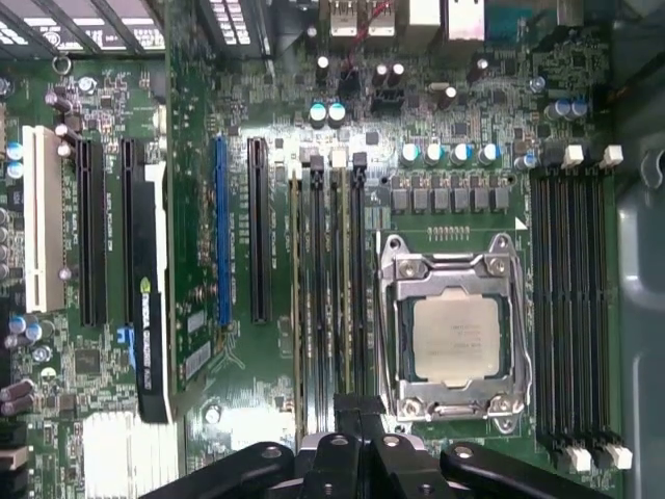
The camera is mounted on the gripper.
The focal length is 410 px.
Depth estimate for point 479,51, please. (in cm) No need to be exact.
Roughly 21 cm from the viewpoint.
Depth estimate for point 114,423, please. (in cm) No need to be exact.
Roughly 19 cm from the viewpoint.
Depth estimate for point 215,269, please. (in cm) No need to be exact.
Roughly 19 cm from the viewpoint.
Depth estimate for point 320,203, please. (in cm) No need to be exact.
Roughly 20 cm from the viewpoint.
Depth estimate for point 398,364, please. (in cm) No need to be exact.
Roughly 20 cm from the viewpoint.
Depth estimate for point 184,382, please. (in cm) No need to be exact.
Roughly 14 cm from the viewpoint.
